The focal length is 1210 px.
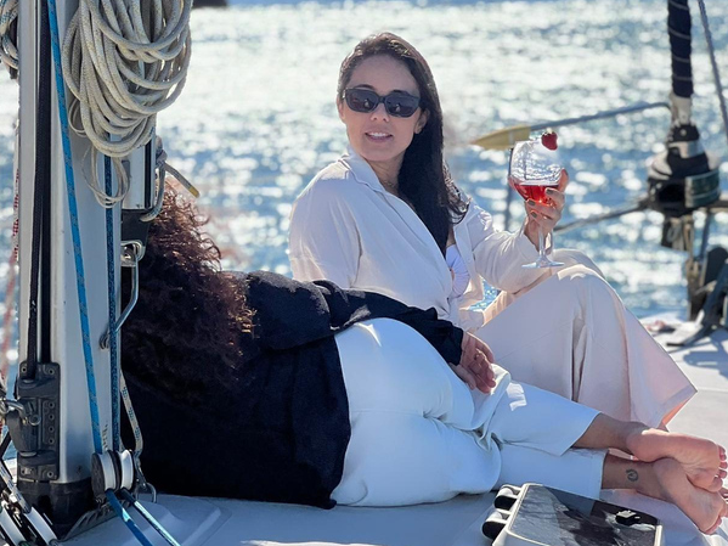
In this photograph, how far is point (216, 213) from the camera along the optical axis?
1066cm

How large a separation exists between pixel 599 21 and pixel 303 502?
47.5 meters

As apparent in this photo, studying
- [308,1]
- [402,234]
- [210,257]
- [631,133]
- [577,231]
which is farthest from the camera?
[308,1]

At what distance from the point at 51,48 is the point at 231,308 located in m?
0.55

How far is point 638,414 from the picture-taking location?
2.54 metres

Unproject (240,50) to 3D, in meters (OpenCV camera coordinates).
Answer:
(-3.72, -6.67, 36.26)

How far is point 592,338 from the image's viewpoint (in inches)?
100

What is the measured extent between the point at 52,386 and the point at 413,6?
64374 millimetres

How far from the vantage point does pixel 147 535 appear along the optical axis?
192 cm

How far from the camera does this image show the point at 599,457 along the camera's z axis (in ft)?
7.54

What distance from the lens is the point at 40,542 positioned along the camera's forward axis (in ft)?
6.10

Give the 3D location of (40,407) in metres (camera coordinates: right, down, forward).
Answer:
(-0.50, 0.21, 1.86)

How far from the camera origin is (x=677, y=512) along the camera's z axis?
2.23 metres

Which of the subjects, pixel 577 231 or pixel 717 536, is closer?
pixel 717 536

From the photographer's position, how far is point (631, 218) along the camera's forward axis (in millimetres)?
10887

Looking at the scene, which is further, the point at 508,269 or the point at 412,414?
the point at 508,269

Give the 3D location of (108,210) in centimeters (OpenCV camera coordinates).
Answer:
(-40, -10, 192)

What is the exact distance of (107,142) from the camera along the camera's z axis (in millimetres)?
1799

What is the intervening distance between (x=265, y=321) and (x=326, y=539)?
404mm

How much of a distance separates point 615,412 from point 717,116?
1676cm

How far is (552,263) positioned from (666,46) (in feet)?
109

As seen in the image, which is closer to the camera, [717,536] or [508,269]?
[717,536]

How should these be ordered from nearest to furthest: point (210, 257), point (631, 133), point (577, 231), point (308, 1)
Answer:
point (210, 257)
point (577, 231)
point (631, 133)
point (308, 1)
